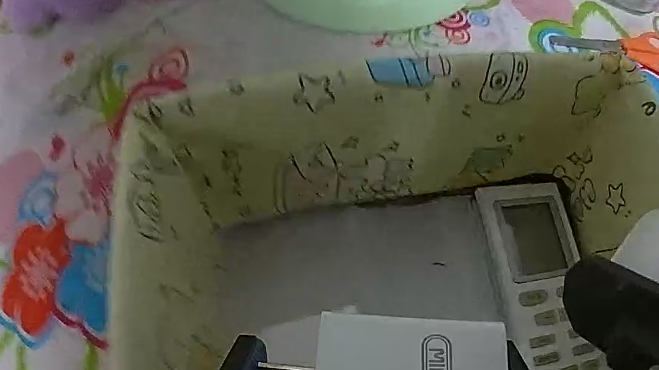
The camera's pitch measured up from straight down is 28 degrees.
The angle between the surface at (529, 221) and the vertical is 88 degrees.
